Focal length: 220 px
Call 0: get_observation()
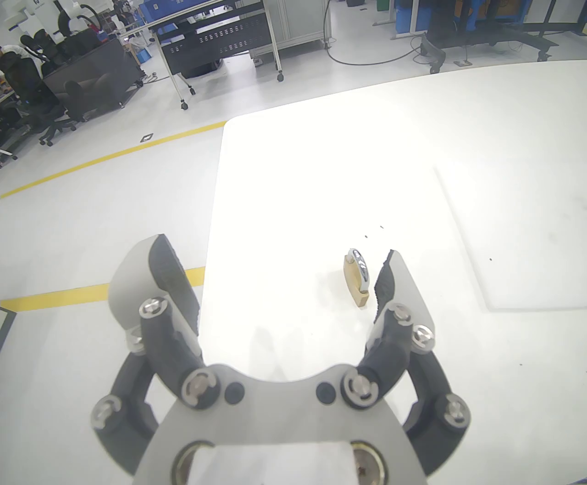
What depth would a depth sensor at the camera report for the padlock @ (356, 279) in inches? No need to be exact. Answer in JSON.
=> {"answer_in": 8}
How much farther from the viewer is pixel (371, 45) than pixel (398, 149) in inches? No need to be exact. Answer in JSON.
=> {"answer_in": 84}
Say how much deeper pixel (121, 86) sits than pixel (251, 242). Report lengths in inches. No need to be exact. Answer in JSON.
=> {"answer_in": 96}
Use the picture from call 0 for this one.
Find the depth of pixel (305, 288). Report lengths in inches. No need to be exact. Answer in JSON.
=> {"answer_in": 10}
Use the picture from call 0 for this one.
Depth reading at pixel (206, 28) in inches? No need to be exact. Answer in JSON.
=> {"answer_in": 81}
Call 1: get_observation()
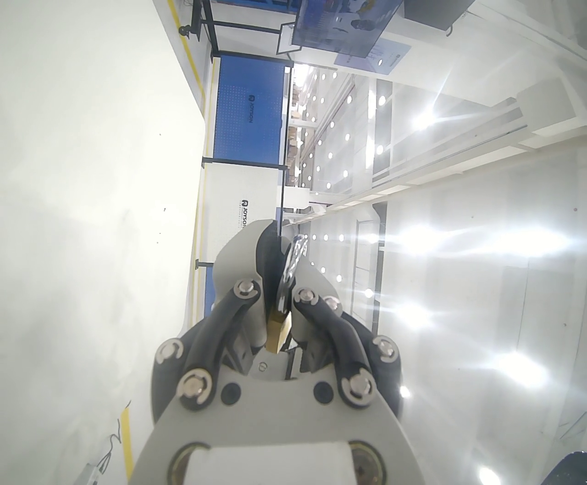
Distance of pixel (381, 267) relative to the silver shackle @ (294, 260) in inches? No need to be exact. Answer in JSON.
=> {"answer_in": 195}
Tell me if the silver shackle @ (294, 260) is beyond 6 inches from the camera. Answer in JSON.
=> {"answer": false}
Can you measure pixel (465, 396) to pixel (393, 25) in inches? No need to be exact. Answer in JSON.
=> {"answer_in": 190}
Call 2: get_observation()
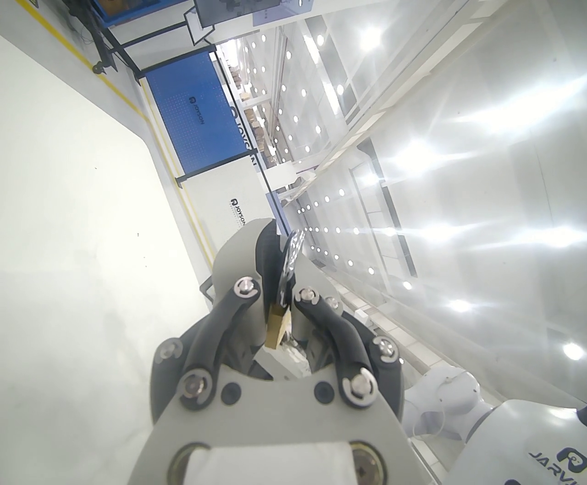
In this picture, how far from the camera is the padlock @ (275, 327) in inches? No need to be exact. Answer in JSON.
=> {"answer_in": 5}
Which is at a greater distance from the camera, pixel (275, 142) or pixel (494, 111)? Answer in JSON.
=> {"answer": "pixel (275, 142)"}
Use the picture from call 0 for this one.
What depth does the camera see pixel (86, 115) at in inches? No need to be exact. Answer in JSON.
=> {"answer_in": 117}
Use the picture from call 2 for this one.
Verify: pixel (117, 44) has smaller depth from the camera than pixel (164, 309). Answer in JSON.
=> {"answer": false}
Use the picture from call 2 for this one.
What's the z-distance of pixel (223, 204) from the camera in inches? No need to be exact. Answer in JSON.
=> {"answer_in": 121}
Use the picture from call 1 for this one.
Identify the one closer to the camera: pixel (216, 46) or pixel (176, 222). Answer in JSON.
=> {"answer": "pixel (176, 222)"}
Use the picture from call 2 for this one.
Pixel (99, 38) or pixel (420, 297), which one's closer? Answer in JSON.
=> {"answer": "pixel (99, 38)"}
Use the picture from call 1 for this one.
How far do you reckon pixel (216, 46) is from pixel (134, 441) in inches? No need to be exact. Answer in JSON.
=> {"answer_in": 168}
